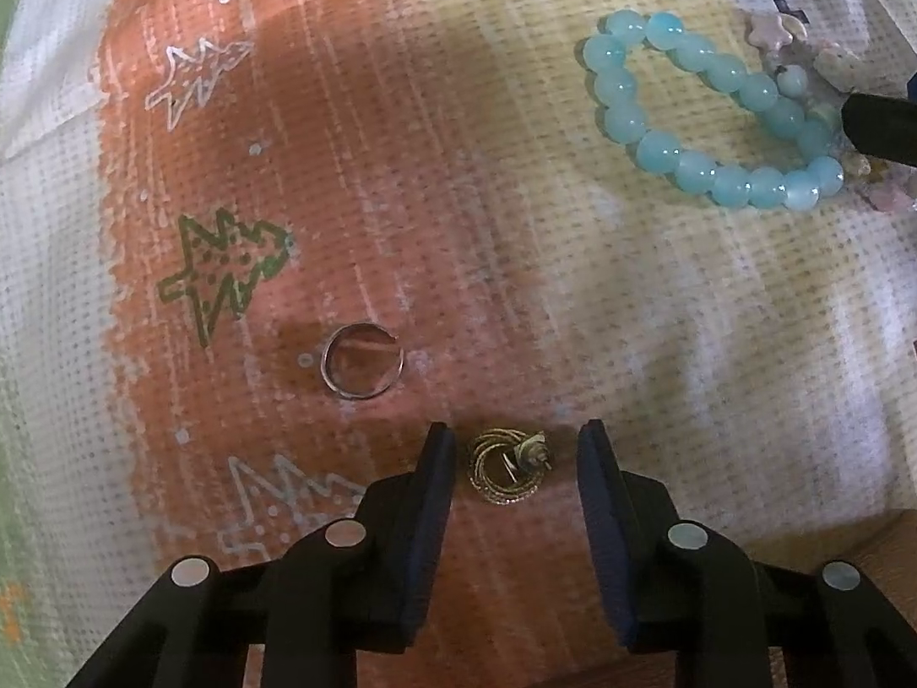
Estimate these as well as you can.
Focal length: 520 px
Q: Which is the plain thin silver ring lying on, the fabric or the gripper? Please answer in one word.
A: Fabric
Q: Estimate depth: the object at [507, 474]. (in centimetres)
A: 11.7 centimetres
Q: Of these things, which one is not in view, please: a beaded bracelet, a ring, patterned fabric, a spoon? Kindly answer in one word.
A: Spoon
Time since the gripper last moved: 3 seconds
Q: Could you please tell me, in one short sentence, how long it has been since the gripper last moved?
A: It has been 3 seconds since the gripper last moved.
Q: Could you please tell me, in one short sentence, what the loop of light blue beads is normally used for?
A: It is normally worn around the wrist as jewellery.
